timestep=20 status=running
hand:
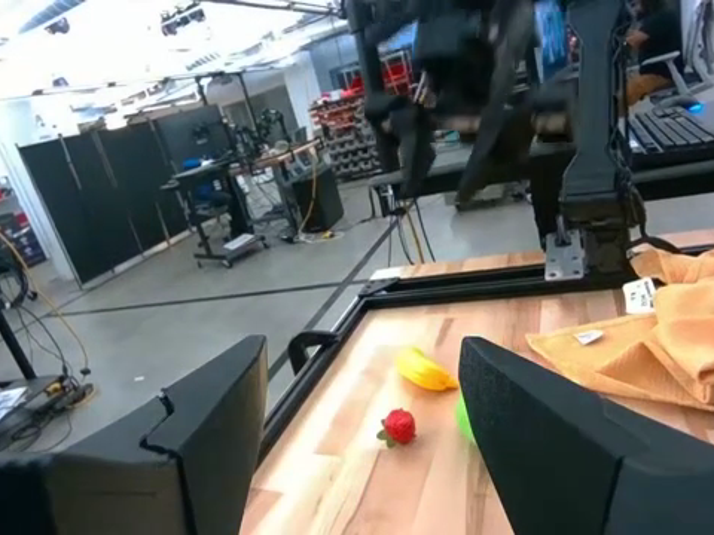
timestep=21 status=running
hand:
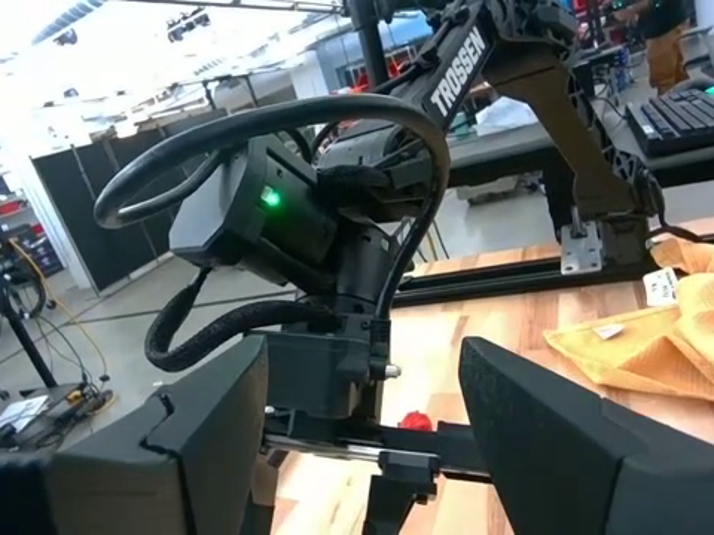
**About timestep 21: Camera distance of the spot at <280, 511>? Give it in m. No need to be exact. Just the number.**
0.6

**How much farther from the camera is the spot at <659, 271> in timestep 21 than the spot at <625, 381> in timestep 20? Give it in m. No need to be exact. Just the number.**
0.6

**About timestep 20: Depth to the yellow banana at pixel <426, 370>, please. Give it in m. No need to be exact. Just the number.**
0.6

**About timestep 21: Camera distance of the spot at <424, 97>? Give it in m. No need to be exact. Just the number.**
0.3

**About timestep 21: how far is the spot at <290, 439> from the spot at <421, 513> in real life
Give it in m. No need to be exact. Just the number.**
0.4

